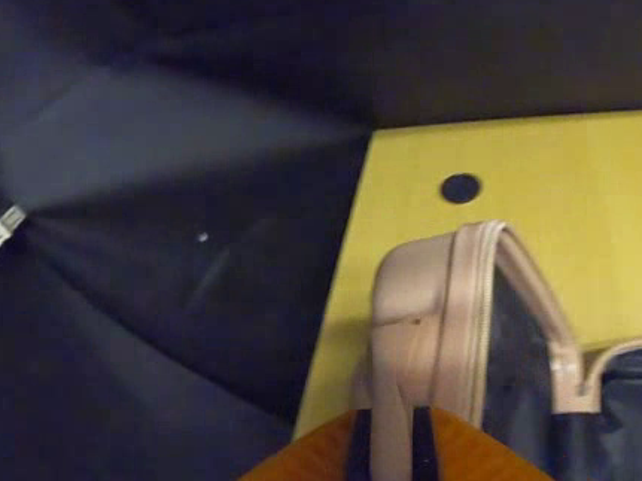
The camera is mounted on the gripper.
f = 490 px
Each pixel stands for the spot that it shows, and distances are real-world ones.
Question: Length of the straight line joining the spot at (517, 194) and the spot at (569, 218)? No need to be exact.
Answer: about 0.07 meters

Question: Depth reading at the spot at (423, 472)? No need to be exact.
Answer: about 0.10 meters

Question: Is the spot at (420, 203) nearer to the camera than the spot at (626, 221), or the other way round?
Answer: the spot at (626, 221)

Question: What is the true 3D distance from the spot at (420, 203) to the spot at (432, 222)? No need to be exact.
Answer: about 0.04 meters

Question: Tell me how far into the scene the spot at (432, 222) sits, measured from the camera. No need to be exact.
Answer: about 0.55 meters

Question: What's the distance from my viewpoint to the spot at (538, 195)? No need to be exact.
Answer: about 0.51 meters

